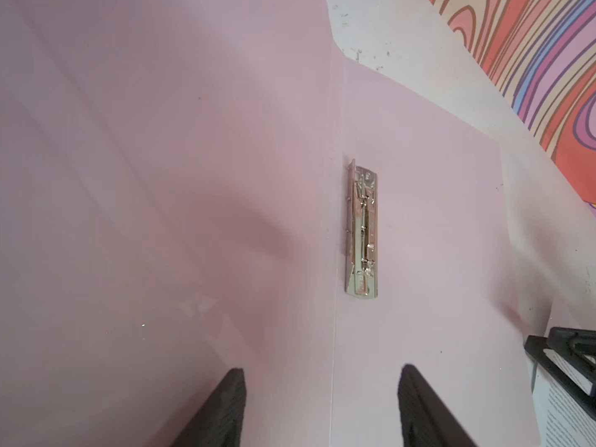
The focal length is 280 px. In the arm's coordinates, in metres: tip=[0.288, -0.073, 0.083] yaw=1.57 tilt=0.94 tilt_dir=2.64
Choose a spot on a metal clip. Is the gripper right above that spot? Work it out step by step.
Metal clip: pixel (361, 241)
Going straight down, the gripper lands at: (244, 366)
Error right in the image ≈ 0.079 m
Error up in the image ≈ 0.074 m
Image right, in the arm's axes = (cos(yaw), sin(yaw)) = (cos(1.57), sin(1.57)) = (0.001, 1.000)
Image up, in the arm's axes = (-sin(yaw), cos(yaw)) = (-1.000, 0.001)
Move = error right · image right + error up · image up = 0.079 · (0.001, 1.000) + 0.074 · (-1.000, 0.001) = (-0.074, 0.079) m
New position = tip + move = (0.288, -0.073) + (-0.074, 0.079) = (0.214, 0.006) m
Length of the move = √((-0.074)² + 0.079²) = 0.108 m
Lined up (within 0.02 m)? 0.108 ≥ 0.02, so no
